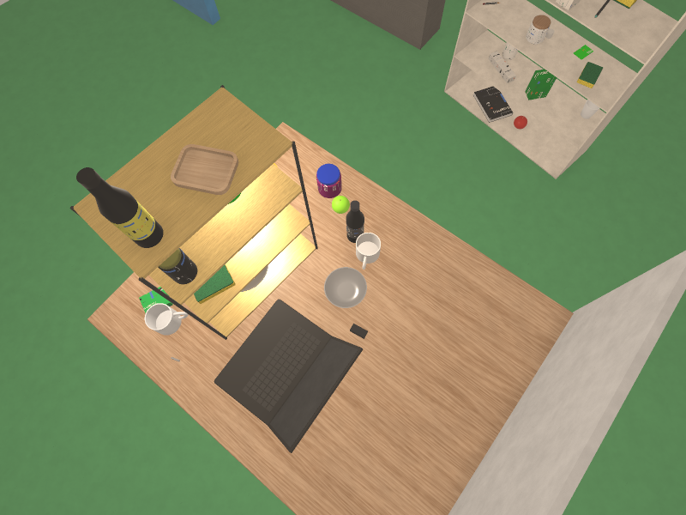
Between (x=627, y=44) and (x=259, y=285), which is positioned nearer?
(x=259, y=285)

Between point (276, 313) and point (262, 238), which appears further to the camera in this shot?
point (276, 313)

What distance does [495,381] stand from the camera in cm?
139.7

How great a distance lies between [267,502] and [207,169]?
1.676 m

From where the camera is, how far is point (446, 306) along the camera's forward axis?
4.879 feet

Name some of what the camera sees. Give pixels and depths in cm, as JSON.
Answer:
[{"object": "tray", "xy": [205, 169], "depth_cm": 97.6}, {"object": "sponge", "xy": [215, 285], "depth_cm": 128.4}, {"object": "bottle", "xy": [122, 209], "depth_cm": 78.3}, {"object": "mug", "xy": [162, 317], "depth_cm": 149.9}]

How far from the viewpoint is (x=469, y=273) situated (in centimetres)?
152.6

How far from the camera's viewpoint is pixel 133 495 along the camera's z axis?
2059 mm

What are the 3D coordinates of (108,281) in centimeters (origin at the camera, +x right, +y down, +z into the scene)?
(-127.6, 12.8, 244.0)

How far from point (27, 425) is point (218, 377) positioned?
1.443m

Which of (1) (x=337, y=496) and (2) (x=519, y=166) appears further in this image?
(2) (x=519, y=166)

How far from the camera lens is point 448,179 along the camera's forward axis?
260.1 centimetres

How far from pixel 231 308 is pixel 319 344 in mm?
322

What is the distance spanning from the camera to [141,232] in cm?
85.6

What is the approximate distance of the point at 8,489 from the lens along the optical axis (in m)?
2.084

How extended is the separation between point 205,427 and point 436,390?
2.369 ft

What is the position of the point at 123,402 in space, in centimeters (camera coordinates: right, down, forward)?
(-108.3, 71.5, 220.8)

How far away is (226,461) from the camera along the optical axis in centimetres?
209.9
